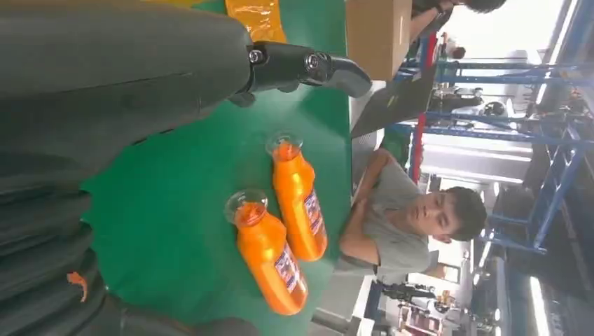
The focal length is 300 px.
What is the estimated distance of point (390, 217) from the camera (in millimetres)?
1032

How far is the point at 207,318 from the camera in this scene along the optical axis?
0.417 m

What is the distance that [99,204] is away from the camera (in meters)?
0.262

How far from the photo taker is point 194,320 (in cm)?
39.3

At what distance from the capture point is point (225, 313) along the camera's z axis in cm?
45.6

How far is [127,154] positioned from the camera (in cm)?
28.3

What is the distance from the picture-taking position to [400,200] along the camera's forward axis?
1083 millimetres

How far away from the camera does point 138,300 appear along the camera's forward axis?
31.2 cm

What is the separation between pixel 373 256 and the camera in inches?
37.19
